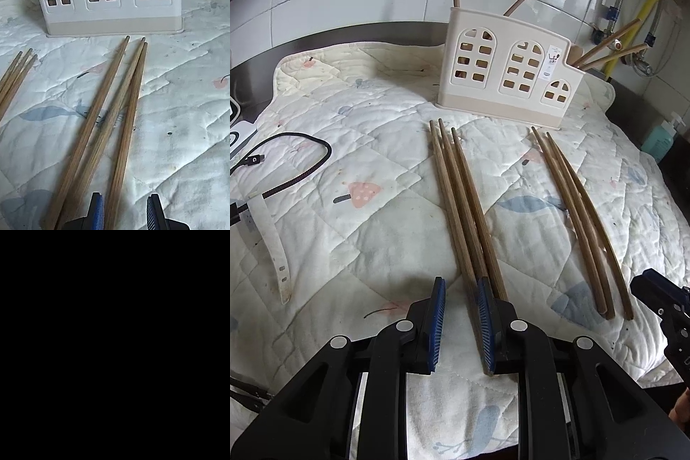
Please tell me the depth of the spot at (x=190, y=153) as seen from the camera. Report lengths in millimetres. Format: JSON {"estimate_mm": 162}
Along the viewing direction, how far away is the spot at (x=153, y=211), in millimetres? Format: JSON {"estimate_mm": 100}
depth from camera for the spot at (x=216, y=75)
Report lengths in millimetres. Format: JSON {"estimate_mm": 225}
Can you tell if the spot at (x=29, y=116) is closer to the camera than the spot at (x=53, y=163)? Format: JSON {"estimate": false}
